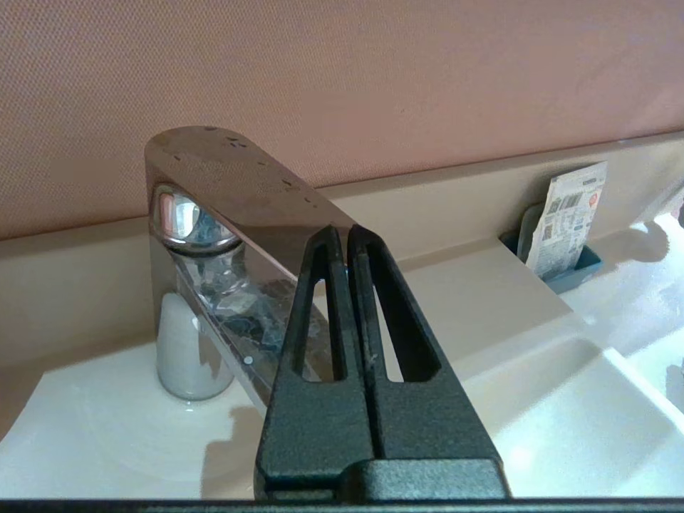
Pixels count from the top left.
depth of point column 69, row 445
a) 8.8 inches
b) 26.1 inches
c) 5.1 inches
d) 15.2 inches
a)
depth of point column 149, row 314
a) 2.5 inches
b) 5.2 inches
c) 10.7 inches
c)
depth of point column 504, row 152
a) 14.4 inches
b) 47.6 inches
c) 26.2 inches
a)
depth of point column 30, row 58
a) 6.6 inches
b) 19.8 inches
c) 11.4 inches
a)
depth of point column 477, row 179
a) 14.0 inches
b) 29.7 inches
a)
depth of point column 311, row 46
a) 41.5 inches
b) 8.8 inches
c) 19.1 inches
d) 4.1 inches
b)
